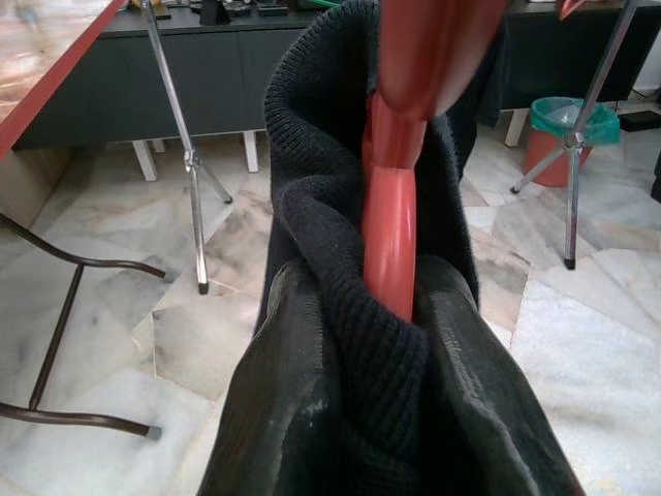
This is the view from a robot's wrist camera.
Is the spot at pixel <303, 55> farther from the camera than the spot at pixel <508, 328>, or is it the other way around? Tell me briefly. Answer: It would be the spot at pixel <508, 328>.
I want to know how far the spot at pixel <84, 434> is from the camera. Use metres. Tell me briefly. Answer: Roughly 0.839 m from the viewpoint.
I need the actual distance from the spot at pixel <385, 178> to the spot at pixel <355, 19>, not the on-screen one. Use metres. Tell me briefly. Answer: Around 0.042 m, point to point.
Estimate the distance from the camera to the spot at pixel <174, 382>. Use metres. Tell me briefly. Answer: Close to 0.896 m.
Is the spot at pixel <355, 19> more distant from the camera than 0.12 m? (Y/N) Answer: N
